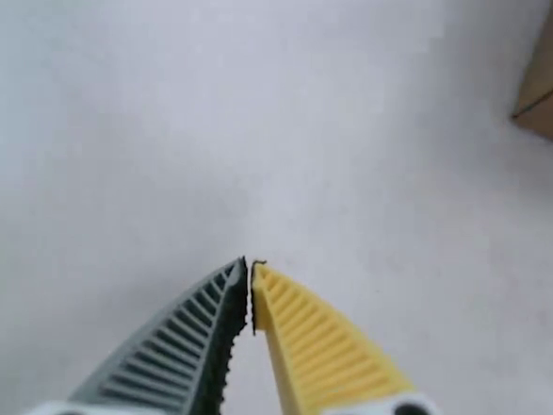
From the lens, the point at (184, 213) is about 16cm away.
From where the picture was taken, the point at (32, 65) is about 16cm away.
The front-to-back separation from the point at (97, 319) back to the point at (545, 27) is 3cm.
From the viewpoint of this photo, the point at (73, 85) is 16cm away.
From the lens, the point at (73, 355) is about 14cm away.
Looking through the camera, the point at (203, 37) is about 17cm away.
